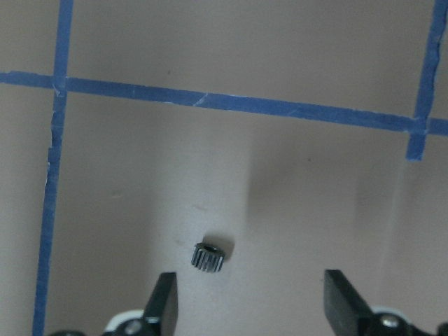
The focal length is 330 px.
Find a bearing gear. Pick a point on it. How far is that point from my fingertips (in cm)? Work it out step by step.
Where the fingertips would meet: at (249, 285), depth: about 16.0 cm
Bearing gear: at (208, 257), depth: about 22.2 cm
Ahead = object depth - fingertip depth = 22.2 - 16.0 = 6.2 cm
Right of the fingertips: about -2.3 cm
Down from the fingertips: about 0.4 cm
Total distance = sqrt(ahead^2 + right^2 + down^2) = sqrt(6.2^2 + (-2.3)^2 + 0.4^2) = 6.6 cm
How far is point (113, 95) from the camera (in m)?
0.226
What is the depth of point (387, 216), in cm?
20.7
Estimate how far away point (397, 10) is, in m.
0.198
